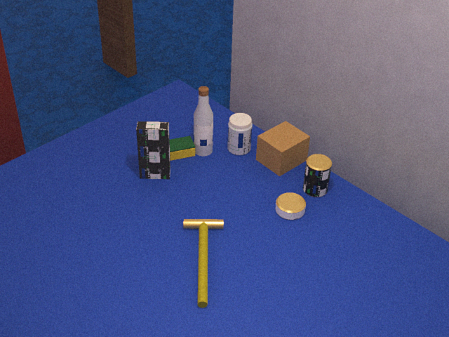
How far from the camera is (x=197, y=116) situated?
6.707 feet

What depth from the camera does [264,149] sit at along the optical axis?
2.06 m

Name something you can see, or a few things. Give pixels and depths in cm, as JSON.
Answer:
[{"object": "jar", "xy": [239, 134], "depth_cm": 207.9}, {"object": "sponge", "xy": [182, 148], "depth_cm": 209.4}]

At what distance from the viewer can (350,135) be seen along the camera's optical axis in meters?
2.37

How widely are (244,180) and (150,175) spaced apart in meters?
0.28

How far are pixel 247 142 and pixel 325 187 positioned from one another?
0.29 meters

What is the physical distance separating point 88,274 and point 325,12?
3.698ft

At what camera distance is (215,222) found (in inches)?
73.55

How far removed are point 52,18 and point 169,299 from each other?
3294mm

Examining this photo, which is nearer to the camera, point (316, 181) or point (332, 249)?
point (332, 249)

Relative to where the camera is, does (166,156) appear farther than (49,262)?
Yes

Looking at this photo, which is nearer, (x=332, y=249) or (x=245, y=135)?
(x=332, y=249)

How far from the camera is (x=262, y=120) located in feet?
8.81

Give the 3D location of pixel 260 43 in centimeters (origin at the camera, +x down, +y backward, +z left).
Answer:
(-45.8, -249.2, -13.3)

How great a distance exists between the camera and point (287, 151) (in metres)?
2.02

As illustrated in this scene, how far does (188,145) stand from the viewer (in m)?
2.11

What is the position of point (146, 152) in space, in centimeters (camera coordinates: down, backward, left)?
(-4.6, -197.5, 22.8)

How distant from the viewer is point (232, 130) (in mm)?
2081
